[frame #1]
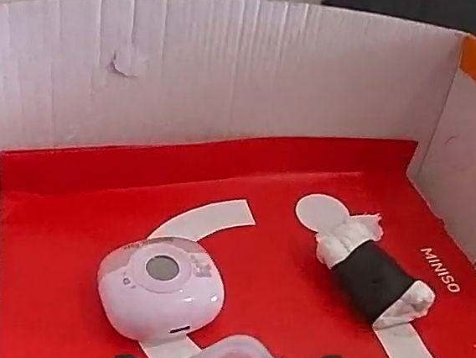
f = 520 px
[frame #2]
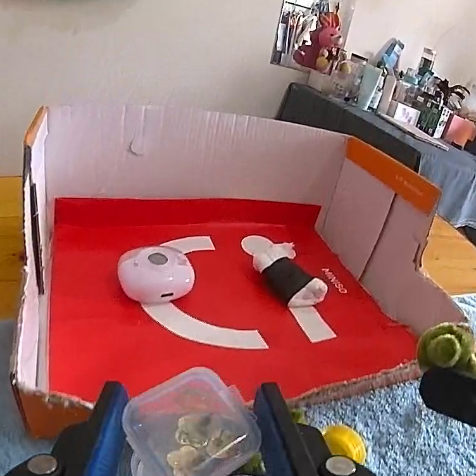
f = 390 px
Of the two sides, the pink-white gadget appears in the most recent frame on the left.
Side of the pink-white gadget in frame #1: left.
